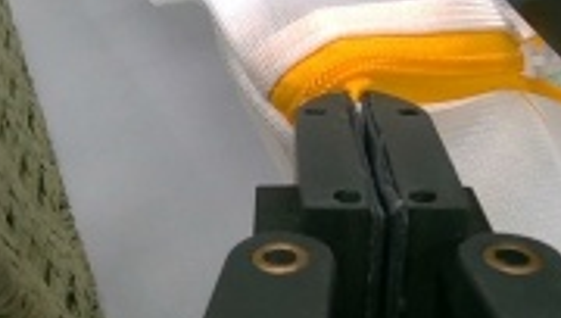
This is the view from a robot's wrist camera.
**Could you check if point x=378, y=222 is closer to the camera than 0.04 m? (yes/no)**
no

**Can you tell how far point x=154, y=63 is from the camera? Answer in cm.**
It's about 20.7 cm away.

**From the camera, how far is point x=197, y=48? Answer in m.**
Looks like 0.209 m.

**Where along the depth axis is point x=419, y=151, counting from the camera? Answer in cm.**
Approximately 7.9 cm.

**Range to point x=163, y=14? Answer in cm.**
22.1 cm or so.

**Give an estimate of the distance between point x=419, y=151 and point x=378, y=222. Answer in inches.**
Close to 0.5 in.

